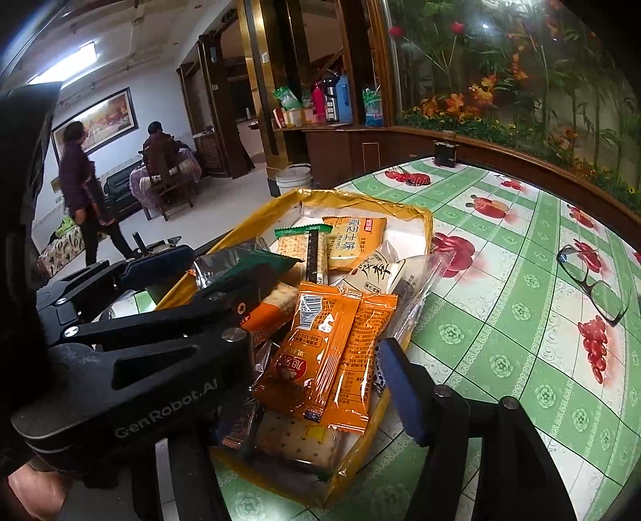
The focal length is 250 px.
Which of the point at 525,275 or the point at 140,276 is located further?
the point at 525,275

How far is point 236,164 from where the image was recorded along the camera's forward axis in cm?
341.7

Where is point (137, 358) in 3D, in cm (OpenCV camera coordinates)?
(-4.9, 2.2, 5.1)

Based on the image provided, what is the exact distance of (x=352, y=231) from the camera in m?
0.271

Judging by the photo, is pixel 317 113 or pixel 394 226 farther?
pixel 317 113

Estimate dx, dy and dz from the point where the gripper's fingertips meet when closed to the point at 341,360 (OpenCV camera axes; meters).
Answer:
(0.013, 0.011, 0.004)

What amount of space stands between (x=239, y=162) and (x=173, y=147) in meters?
1.232

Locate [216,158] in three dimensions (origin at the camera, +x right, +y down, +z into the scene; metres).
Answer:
(-1.629, -1.918, 3.441)

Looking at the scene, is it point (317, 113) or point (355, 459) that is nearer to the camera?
point (355, 459)

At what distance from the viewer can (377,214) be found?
0.978 feet

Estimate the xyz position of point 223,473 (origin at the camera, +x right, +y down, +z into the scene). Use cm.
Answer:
(-6.2, 13.1, 11.6)

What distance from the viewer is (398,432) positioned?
0.128m

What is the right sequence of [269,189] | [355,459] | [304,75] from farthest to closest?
[269,189] → [304,75] → [355,459]

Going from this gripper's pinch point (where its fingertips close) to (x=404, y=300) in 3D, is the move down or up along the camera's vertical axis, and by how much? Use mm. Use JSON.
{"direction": "up", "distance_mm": 21}

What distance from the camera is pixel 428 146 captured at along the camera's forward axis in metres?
1.115

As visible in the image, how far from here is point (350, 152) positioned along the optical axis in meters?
1.389

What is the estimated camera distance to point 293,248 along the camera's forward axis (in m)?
0.239

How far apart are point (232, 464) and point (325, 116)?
2.034 m

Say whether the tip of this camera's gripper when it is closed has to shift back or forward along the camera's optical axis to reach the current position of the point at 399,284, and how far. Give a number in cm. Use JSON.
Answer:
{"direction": "forward", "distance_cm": 2.9}

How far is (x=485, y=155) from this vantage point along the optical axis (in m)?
0.887

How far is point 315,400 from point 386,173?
17.98 inches

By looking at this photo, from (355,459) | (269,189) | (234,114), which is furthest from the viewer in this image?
(234,114)

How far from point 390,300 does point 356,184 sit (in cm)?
31.9

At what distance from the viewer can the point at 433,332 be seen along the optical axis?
0.599 ft

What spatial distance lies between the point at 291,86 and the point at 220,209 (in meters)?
1.511

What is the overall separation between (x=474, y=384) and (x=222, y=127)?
4.001 meters

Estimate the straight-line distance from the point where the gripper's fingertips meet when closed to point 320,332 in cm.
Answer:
1.6
